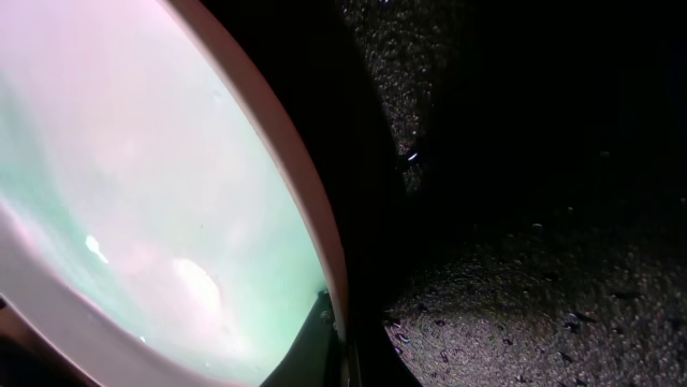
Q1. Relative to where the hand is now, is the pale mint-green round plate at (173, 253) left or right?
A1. My answer: left.

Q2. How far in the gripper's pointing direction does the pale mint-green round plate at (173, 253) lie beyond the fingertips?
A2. Approx. 4 centimetres.

